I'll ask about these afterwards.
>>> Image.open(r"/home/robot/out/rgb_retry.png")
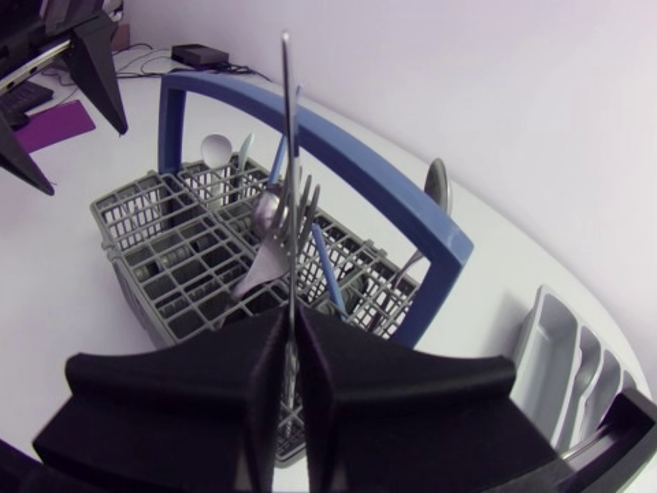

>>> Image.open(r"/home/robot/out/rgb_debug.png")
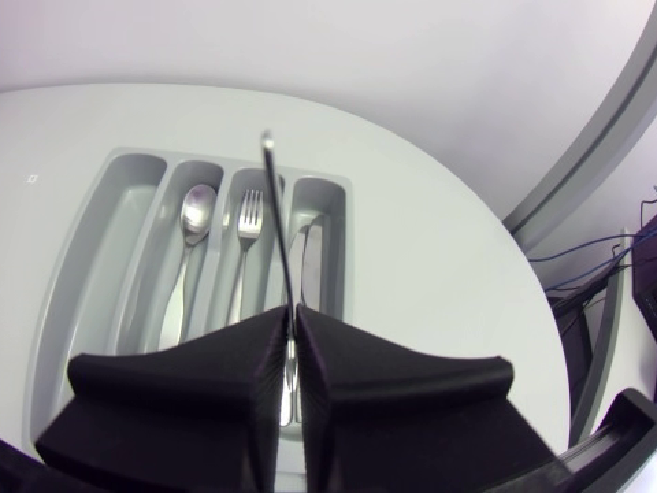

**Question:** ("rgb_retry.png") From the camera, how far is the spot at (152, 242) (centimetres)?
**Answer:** ~17.6 cm

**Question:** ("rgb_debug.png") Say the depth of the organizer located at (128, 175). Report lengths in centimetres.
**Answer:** ~30.9 cm

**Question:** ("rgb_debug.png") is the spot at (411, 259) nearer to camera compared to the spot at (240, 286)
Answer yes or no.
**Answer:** No

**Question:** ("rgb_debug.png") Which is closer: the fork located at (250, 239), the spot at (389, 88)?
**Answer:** The fork located at (250, 239)

